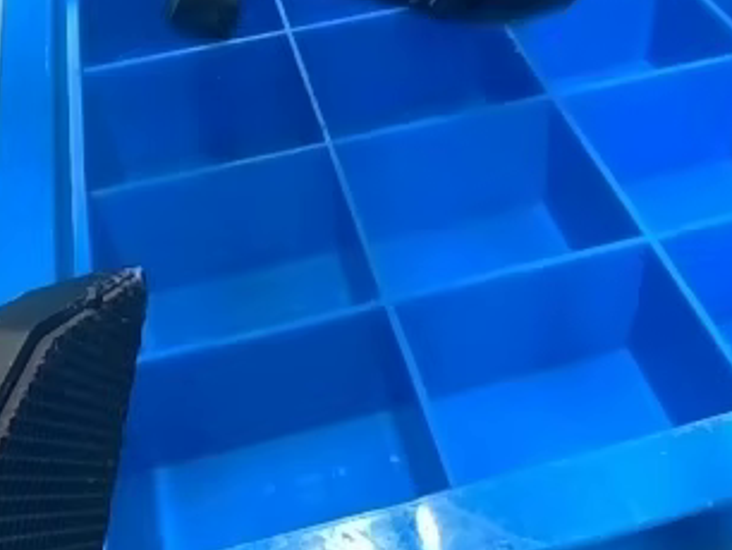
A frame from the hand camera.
**Question:** closer one? pixel x=278, y=261 / pixel x=580, y=539
1) pixel x=278, y=261 2) pixel x=580, y=539
**Answer:** 2) pixel x=580, y=539

**Question:** Between pixel x=29, y=405 and pixel x=685, y=302, how far is it?
1) 9.0 inches 2) 5.9 inches 3) 21.2 inches 4) 13.8 inches
**Answer:** 2) 5.9 inches

**Question:** what depth is pixel x=321, y=173 at
1) 15.8 inches 2) 8.8 inches 3) 4.9 inches 4) 28.4 inches
**Answer:** 2) 8.8 inches

**Question:** whether pixel x=29, y=405 is farther from the viewer than pixel x=685, y=302
1) No 2) Yes
**Answer:** 1) No

**Question:** Could you check which is nearer to the camera, pixel x=501, y=529 or pixel x=393, y=455?
1) pixel x=393, y=455 2) pixel x=501, y=529
**Answer:** 2) pixel x=501, y=529

**Question:** What is the true 3D distance from pixel x=321, y=173 to pixel x=393, y=455?
1) 2.6 inches 2) 1.4 inches
**Answer:** 1) 2.6 inches

